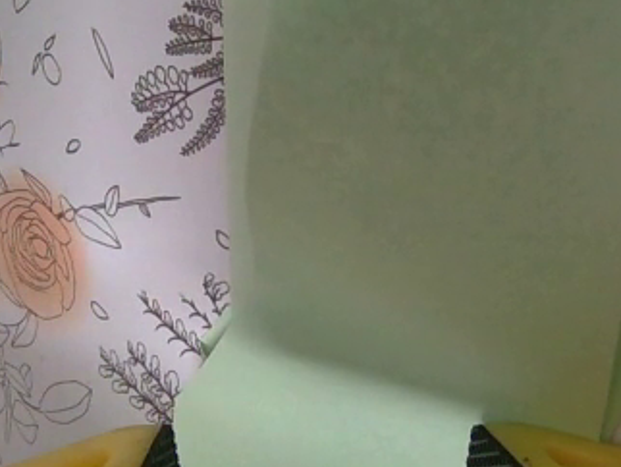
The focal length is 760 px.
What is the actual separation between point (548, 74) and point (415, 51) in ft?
0.05

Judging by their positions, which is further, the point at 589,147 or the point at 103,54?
the point at 103,54

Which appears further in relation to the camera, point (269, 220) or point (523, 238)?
point (269, 220)

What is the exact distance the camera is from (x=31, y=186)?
0.14 meters

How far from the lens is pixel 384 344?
98mm

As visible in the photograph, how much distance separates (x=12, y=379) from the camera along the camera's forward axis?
164 millimetres

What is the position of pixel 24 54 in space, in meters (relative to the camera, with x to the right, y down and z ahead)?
(-0.050, -0.031, 0.130)

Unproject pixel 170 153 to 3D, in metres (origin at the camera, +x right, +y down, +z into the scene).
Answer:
(-0.021, -0.012, 0.114)

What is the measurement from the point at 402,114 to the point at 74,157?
6.7cm

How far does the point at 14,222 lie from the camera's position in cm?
14.7

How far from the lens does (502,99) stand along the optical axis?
78 millimetres

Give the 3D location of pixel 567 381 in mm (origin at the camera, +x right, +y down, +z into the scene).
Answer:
(29, 16, 85)

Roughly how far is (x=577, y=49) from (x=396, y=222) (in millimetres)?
29

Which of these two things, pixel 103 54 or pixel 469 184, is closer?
pixel 469 184

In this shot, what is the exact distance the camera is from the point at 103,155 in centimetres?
12.4

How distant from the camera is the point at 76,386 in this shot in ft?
0.49

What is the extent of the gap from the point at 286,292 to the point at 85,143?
47 mm

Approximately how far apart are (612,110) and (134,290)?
8.5cm

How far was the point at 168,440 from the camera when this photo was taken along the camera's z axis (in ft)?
0.30

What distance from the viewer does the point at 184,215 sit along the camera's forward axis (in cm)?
11.6

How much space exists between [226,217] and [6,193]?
5.8 centimetres
